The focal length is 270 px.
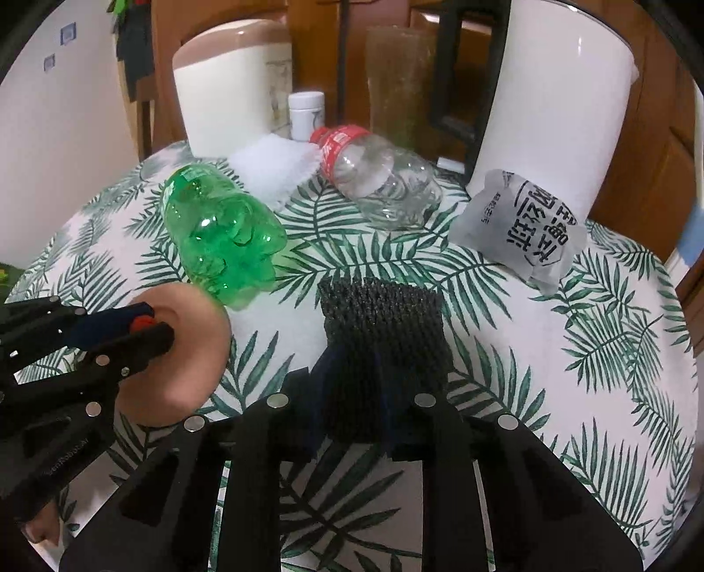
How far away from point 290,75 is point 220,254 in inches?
10.87

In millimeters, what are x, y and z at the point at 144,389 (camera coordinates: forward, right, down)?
(102, -106, 52)

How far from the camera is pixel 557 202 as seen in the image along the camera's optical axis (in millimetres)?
120

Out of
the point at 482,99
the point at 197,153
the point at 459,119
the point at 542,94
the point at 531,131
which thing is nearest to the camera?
the point at 542,94

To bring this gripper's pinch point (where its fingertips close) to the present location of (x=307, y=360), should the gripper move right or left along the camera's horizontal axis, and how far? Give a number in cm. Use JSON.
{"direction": "left", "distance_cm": 2.2}

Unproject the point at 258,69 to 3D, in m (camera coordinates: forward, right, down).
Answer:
(0.207, -0.098, -0.233)

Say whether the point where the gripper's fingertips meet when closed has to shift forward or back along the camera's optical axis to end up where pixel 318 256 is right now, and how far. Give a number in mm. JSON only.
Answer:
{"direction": "forward", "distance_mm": 47}

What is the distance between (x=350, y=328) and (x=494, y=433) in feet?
0.27

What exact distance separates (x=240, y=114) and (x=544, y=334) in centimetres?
35.3

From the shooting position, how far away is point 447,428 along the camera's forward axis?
0.212 feet

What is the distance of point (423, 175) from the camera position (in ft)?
0.53

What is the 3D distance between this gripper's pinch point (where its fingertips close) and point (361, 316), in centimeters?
2.3

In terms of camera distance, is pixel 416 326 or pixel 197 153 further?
pixel 197 153

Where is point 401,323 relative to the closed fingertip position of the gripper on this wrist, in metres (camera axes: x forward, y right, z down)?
(0.003, 0.024, -0.019)

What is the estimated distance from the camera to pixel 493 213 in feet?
0.48

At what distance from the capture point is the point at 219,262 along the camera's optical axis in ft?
0.40

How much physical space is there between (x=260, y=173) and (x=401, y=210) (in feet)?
0.44

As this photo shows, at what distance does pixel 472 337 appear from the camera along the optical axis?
13.9 centimetres

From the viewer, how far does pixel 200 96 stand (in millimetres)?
227

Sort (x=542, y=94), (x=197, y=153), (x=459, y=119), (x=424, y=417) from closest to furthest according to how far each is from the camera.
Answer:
(x=424, y=417)
(x=542, y=94)
(x=459, y=119)
(x=197, y=153)

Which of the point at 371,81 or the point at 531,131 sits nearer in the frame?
the point at 531,131

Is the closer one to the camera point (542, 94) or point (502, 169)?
point (542, 94)

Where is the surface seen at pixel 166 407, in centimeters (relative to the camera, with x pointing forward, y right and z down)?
(10.1, -9.1, 5.9)

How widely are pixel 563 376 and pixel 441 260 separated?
0.11 metres

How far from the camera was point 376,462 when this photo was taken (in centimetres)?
9.8

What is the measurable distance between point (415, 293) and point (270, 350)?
85 millimetres

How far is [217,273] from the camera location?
127mm
